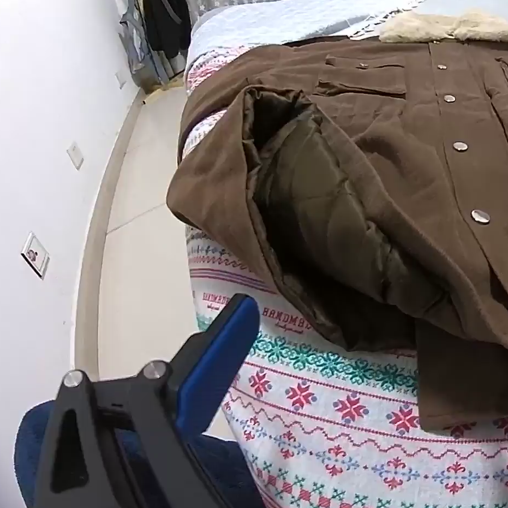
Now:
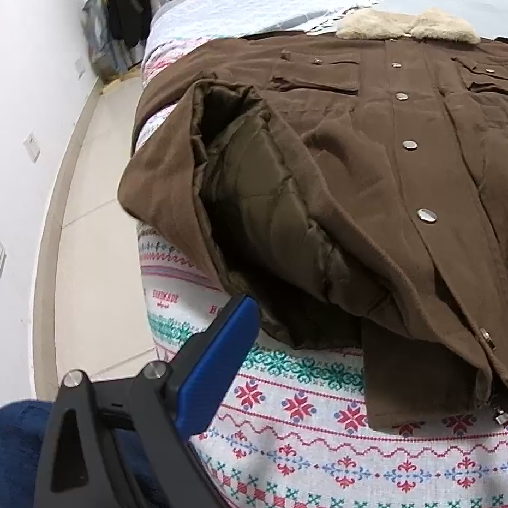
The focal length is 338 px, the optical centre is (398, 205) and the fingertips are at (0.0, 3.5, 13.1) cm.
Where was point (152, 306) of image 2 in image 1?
[201, 308]
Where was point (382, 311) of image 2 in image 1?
[439, 312]
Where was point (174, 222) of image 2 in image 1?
[228, 225]
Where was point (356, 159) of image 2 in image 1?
[407, 161]
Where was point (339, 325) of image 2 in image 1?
[393, 326]
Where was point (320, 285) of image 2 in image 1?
[378, 285]
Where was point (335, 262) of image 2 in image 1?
[394, 263]
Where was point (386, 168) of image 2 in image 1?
[438, 170]
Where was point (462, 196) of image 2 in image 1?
out of view
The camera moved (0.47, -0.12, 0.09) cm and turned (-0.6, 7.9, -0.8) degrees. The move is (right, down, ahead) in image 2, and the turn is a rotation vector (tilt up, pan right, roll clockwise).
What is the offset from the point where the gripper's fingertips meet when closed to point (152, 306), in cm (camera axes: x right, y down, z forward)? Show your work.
In image 1: (201, 308)
Lens distortion: too large to triangulate
Depth ≈ 19.5 cm
Right of the camera ≈ -18.5 cm
Down from the camera ≈ 7.6 cm
From the fingertips = (right, down, depth) - fingertips = (-18.5, 7.6, 19.5) - (0.0, 3.5, 13.1) = (-18.5, 4.1, 6.4) cm
Is that point where the fingertips would close? no
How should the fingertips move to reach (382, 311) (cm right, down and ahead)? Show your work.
In image 1: (439, 312)
Lens distortion: small
With the camera's turn undone = (439, 312) rotated by (0.6, -7.9, 0.8) degrees = (391, 308)
Disparity in x = 391 - 382 = 9 px, too small to triangulate
Depth ≈ 14.8 cm
Right of the camera ≈ -0.7 cm
Down from the camera ≈ 4.8 cm
From the fingertips = (right, down, depth) - fingertips = (-0.7, 4.8, 14.8) - (0.0, 3.5, 13.1) = (-0.7, 1.3, 1.7) cm
Is that point where the fingertips would close? maybe
